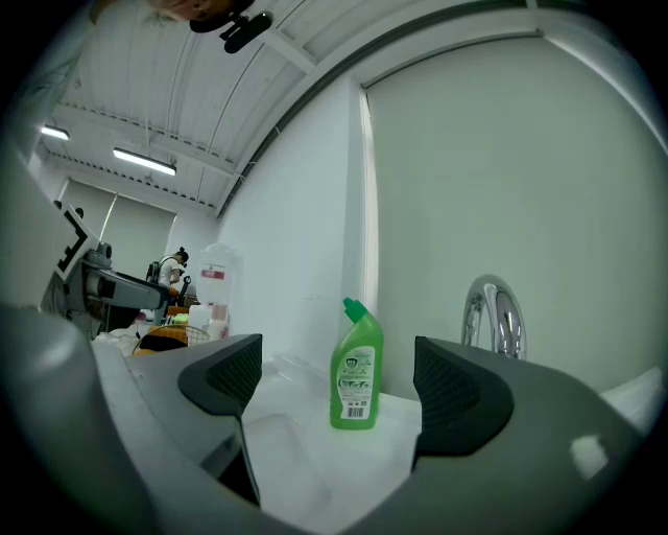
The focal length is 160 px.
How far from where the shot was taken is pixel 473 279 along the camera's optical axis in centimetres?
31.1

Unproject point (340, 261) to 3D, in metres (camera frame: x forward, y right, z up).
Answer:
(0.403, 0.013, 0.001)

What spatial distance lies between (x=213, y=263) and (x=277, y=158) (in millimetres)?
966

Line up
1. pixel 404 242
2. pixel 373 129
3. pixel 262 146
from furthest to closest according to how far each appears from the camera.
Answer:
pixel 262 146 → pixel 373 129 → pixel 404 242

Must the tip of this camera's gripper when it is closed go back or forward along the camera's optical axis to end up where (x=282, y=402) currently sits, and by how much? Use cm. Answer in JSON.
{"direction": "forward", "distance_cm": 16.4}

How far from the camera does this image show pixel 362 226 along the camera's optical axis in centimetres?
48.7

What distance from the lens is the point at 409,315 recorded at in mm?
396

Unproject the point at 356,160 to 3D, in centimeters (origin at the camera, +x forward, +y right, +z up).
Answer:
(52.6, 7.8, 37.9)

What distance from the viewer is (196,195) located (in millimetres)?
2637

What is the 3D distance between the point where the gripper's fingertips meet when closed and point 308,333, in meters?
0.355

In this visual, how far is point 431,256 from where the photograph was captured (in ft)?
1.290

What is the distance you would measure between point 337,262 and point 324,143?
0.594 meters

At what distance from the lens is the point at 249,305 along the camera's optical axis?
0.758m

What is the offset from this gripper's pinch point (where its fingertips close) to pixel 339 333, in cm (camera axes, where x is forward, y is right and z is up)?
(25.3, 1.7, -12.0)

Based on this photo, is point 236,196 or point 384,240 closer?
point 384,240

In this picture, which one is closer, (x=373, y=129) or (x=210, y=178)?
(x=373, y=129)

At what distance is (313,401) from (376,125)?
3.651 ft

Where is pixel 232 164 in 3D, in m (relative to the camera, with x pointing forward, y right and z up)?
(1.938, -1.586, 1.497)

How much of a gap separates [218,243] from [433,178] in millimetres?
1365

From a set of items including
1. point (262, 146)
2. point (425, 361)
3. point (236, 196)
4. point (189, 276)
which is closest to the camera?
point (425, 361)

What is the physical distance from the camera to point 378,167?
58.5cm

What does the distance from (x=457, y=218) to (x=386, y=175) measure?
1.050ft

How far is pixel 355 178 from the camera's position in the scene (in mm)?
499

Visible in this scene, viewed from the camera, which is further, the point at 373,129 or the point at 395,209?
the point at 373,129

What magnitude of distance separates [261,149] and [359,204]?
197.9cm

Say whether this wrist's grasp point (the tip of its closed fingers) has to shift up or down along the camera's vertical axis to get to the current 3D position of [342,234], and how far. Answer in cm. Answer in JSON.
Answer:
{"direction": "up", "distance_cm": 12.7}

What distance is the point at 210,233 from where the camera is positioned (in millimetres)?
3006
